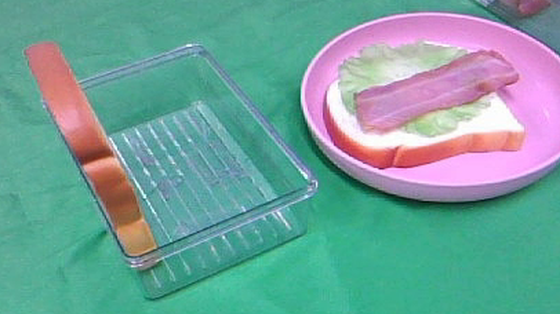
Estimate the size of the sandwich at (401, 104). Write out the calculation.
Physical size ≈ 13.2 cm
Endpoints: (325, 111), (499, 96)
Size in pixels = √((499 - 325)² + (111 - 96)²) = 175 px
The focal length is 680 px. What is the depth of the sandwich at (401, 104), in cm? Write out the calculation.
Distance = focal length × physical size / size in pixels = 680 × 13.2 / 175 = 51.3 cm
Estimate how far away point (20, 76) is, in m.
0.614
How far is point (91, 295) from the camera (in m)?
0.447
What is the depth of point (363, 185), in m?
0.502
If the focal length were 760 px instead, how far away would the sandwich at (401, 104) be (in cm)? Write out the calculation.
Distance = focal length × physical size / size in pixels = 760 × 13.2 / 175 = 57.3 cm
